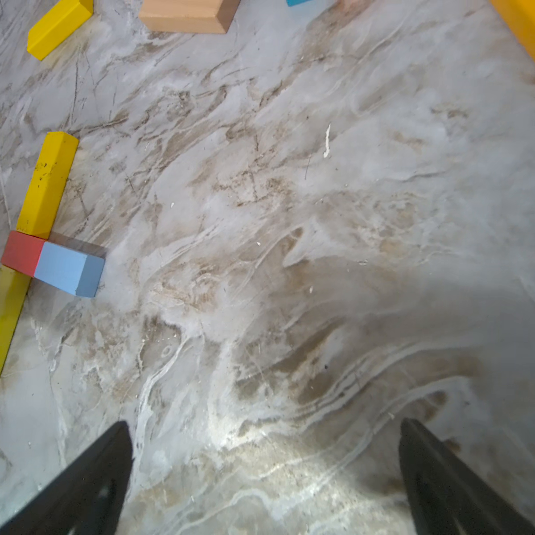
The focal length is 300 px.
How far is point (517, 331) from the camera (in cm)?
11.4
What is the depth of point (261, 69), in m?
0.20
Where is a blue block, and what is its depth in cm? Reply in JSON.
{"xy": [69, 270], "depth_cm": 21.9}
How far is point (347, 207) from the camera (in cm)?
15.3
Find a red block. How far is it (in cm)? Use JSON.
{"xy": [22, 253], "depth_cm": 25.3}
